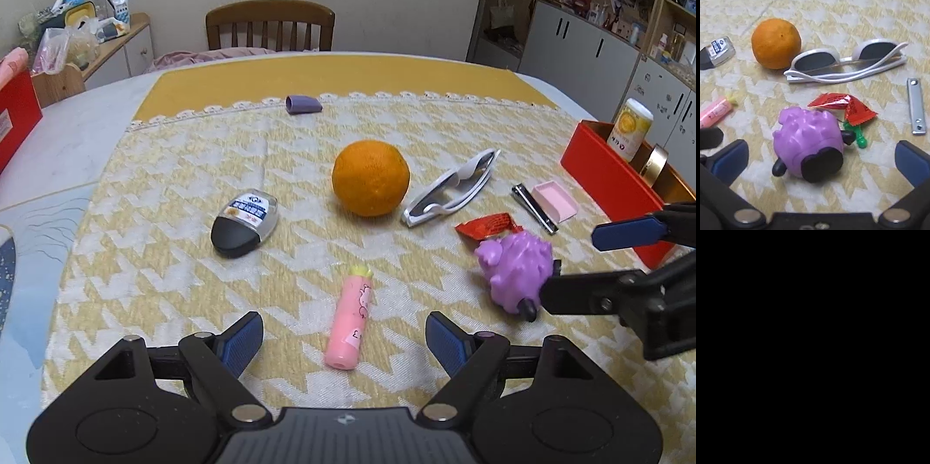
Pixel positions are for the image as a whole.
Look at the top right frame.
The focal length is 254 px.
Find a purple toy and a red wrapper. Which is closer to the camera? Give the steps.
Purple toy: pixel (806, 144), depth ~ 17.1 cm
Red wrapper: pixel (845, 105), depth ~ 21.5 cm
Compare the depths: 17.1 < 21.5
Closer to the camera: purple toy
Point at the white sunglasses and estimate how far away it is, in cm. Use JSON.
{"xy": [845, 63], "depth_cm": 27.1}
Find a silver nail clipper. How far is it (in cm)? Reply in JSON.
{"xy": [916, 105], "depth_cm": 22.2}
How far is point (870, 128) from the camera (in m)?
0.22
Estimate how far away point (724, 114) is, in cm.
24.3
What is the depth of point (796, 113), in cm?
18.8
